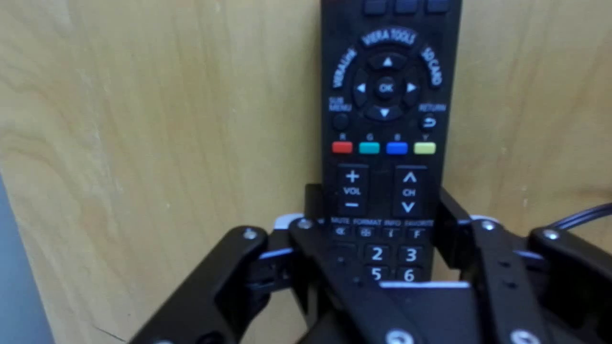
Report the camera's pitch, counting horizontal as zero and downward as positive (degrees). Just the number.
69

